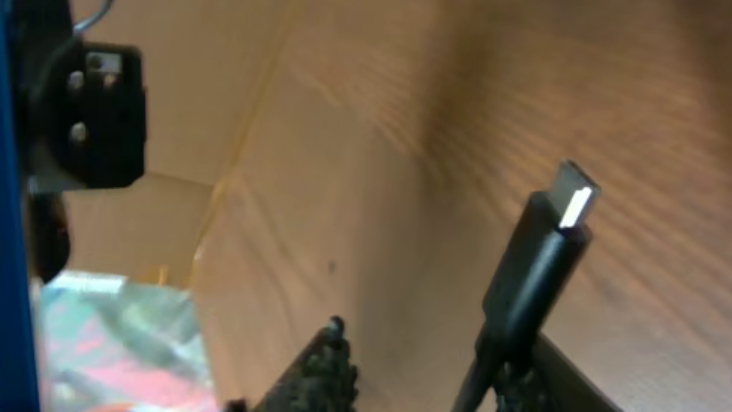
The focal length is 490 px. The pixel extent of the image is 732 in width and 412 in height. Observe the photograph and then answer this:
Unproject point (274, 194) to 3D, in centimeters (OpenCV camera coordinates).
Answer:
(-12.5, -1.8, 69.3)

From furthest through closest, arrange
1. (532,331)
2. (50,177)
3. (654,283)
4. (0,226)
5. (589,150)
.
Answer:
(589,150), (654,283), (50,177), (0,226), (532,331)

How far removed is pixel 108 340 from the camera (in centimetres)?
94.8

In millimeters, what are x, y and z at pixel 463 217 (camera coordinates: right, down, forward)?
(78, 9, 381)

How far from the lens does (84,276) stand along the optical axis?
2.849ft

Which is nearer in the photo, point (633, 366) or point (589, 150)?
point (633, 366)

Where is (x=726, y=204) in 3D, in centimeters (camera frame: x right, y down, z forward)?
(18.1, -0.1, 22.8)

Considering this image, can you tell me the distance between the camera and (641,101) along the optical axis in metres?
0.274

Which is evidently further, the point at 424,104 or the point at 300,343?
the point at 300,343

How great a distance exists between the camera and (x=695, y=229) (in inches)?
9.39

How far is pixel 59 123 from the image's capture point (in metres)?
0.204

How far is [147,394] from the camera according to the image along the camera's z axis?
1033 mm

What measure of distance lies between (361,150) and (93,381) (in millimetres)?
777

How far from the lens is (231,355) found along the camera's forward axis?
69.6 cm

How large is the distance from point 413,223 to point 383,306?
0.079 meters

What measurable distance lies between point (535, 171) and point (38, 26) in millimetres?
285

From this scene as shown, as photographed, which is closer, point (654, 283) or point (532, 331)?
point (532, 331)

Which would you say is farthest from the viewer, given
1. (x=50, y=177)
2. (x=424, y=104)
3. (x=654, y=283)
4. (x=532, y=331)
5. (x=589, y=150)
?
(x=424, y=104)

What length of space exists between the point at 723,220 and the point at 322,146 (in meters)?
0.448

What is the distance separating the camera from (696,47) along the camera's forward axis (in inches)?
9.97

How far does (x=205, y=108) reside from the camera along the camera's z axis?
81.4 cm

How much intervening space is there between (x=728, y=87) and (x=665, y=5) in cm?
7.0

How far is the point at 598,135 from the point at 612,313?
110 millimetres
